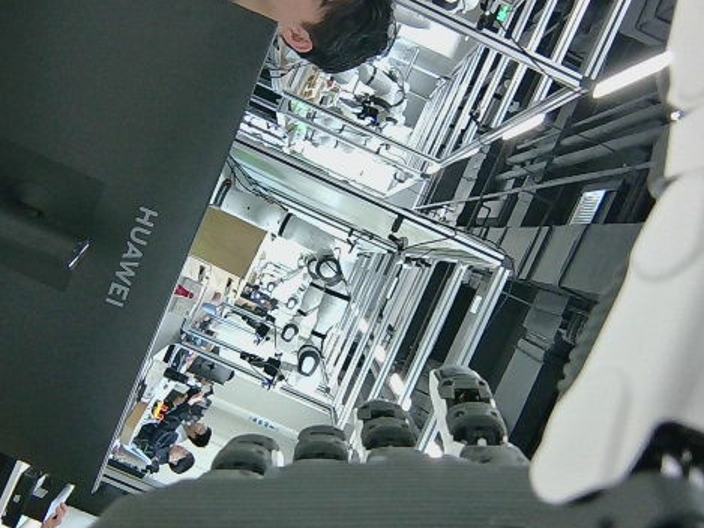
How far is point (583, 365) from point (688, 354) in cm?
1.7

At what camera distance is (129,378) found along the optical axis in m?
0.71

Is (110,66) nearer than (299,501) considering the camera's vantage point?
No

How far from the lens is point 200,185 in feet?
2.22

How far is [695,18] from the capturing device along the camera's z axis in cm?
11.1

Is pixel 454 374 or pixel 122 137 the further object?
pixel 122 137

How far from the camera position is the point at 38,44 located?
26.15 inches

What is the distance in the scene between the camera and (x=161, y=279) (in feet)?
2.27

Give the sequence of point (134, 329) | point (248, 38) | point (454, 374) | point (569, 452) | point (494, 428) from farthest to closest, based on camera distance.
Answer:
point (134, 329) → point (248, 38) → point (454, 374) → point (494, 428) → point (569, 452)

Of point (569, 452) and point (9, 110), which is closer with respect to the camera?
point (569, 452)

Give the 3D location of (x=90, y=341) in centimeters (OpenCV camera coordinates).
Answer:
(-26.8, 8.0, 70.5)

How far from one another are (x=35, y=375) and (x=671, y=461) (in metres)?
0.74

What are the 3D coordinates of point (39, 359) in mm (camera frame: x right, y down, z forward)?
(-325, 99, 711)

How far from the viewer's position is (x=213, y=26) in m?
0.66

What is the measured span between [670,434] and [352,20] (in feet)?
3.99

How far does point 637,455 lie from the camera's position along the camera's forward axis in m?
0.08

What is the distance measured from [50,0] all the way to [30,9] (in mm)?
21

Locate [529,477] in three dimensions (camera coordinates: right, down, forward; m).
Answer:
(0.025, 0.030, 0.100)

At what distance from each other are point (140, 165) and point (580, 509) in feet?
2.12

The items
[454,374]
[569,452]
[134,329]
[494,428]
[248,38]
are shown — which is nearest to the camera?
[569,452]

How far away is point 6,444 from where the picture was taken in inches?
28.99

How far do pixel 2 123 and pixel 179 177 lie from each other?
0.607 ft

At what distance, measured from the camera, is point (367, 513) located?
0.301 ft
